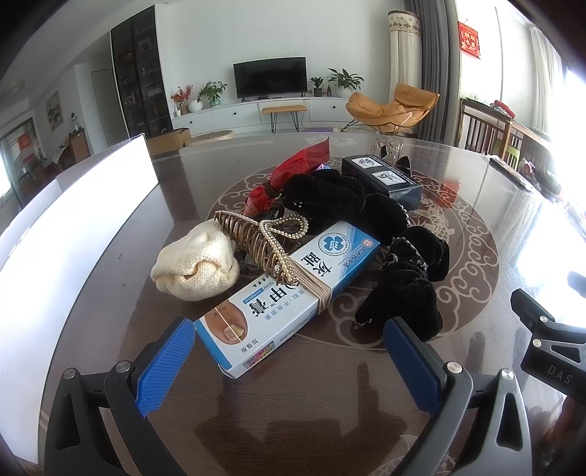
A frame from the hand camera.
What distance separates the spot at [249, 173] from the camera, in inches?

Around 13.2 in.

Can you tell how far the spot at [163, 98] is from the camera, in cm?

The camera is 214.0 cm from the spot at [163, 98].

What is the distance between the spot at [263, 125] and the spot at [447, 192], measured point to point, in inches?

They're about 104.6 in apart.

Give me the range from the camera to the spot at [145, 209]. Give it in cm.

Looks like 29.0 cm.

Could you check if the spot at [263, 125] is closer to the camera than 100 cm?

no

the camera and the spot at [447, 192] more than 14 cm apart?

yes

